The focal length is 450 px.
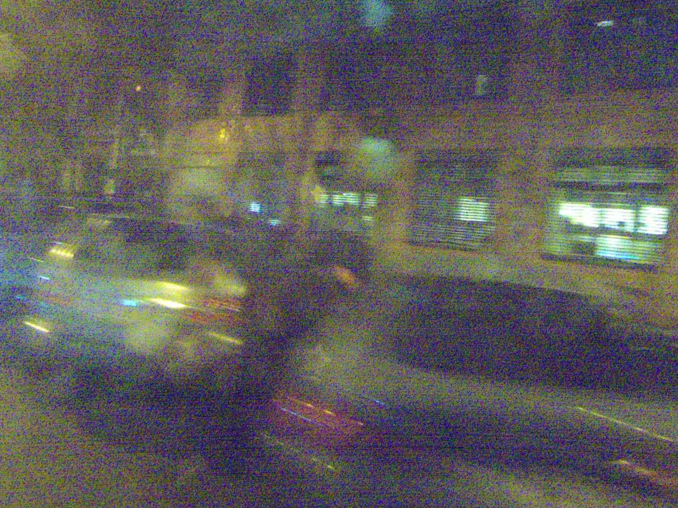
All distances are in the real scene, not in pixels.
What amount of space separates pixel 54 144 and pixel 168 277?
24.2 m

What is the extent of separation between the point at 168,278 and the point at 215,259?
52 centimetres

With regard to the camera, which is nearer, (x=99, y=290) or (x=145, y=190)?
(x=99, y=290)

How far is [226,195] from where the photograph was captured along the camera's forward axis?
17025 mm

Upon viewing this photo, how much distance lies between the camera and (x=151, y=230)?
358 centimetres

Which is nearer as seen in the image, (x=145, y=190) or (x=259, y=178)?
(x=259, y=178)

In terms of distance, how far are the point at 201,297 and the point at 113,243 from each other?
1.36 meters

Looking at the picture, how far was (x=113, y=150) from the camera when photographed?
71.2 feet

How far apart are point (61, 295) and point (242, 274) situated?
134cm

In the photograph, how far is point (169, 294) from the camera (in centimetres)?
343

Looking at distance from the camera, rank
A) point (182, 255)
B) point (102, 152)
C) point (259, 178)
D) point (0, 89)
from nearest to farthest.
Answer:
point (182, 255)
point (259, 178)
point (0, 89)
point (102, 152)

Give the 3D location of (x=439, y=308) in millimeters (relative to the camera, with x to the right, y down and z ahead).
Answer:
(444, 231, 1980)

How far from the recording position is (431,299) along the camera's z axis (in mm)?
2090

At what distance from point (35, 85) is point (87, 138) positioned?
1202 centimetres

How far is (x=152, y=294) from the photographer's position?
3411 mm

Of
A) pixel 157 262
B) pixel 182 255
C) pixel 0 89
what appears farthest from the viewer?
pixel 0 89

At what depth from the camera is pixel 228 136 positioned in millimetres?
17147

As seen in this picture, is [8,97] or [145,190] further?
[145,190]

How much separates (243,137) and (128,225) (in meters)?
13.4

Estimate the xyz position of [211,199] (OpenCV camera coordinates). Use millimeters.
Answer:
(-5657, -2371, 20956)

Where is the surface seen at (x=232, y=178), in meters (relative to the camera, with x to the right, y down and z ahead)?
(-3.83, -2.61, 16.90)

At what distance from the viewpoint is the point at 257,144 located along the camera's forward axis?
16262 mm

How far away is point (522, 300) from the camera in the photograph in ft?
7.20
